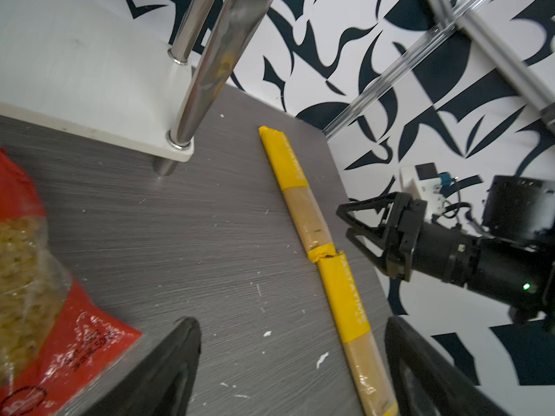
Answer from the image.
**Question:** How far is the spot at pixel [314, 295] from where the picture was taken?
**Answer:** about 43.3 cm

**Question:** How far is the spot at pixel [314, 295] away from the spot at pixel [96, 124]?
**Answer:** about 39.2 cm

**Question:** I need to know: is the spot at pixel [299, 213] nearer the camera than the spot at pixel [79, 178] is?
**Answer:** nope

